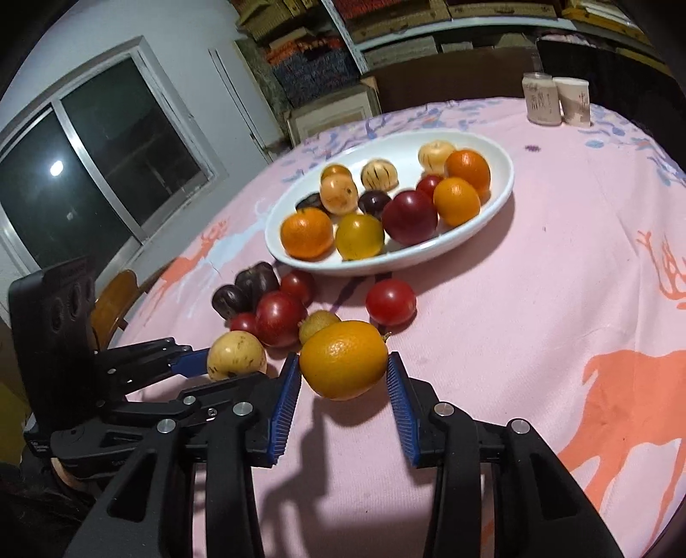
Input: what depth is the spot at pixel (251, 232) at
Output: 0.346 m
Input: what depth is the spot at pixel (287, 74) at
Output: 1.254 m
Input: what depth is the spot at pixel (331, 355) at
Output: 0.110 m
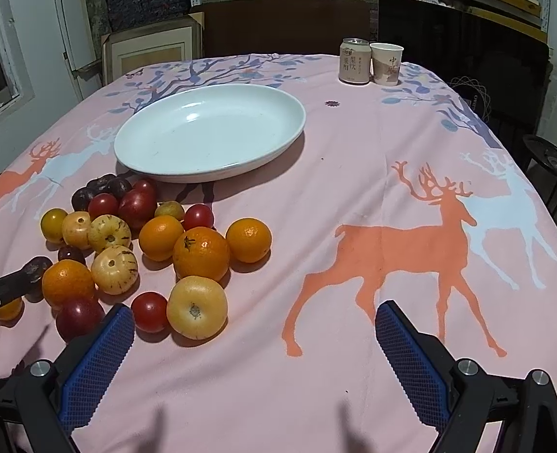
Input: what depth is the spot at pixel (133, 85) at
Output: 0.619 m
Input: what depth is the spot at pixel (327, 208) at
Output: 0.285 m
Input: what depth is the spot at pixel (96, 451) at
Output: 0.126 m
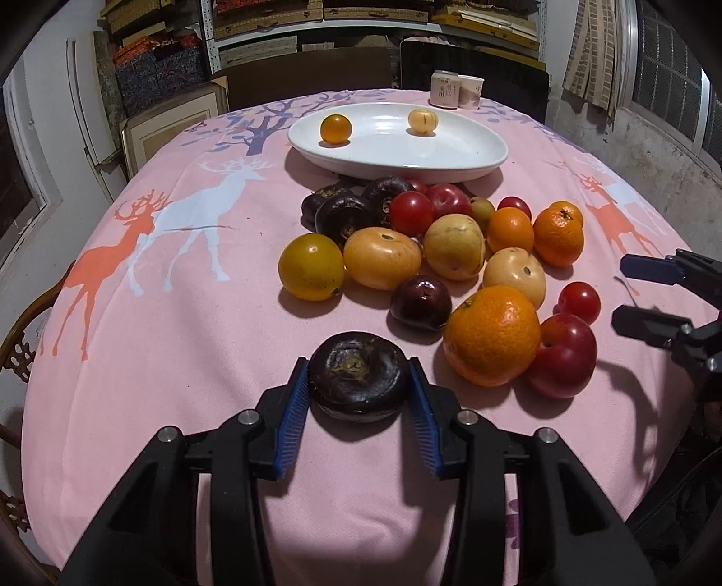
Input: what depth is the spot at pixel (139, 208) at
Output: 0.243 m
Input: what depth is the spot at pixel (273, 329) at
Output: 0.148 m
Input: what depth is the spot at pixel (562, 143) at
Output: 0.387 m
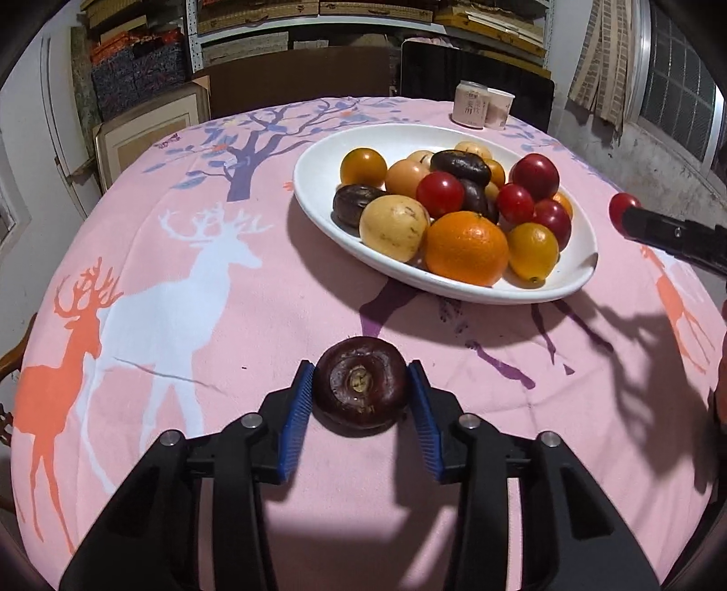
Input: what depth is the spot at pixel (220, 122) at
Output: 0.422 m
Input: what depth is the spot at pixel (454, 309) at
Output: 0.155 m
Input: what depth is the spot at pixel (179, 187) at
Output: 0.247 m
